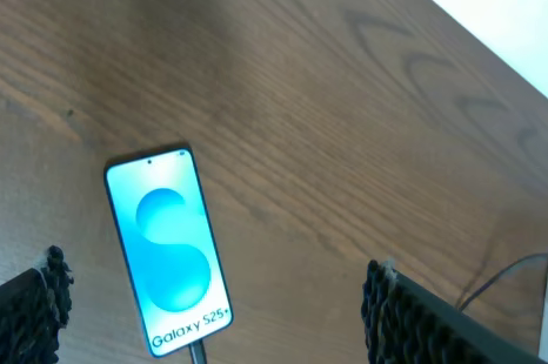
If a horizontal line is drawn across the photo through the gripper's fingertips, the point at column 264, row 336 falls below it.
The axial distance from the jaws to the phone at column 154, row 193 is 18.9 centimeters.
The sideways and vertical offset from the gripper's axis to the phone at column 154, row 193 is 5.1 centimeters left and 9.1 centimeters down.
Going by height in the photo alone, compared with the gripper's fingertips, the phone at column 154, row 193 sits higher.
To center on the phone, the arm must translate left.
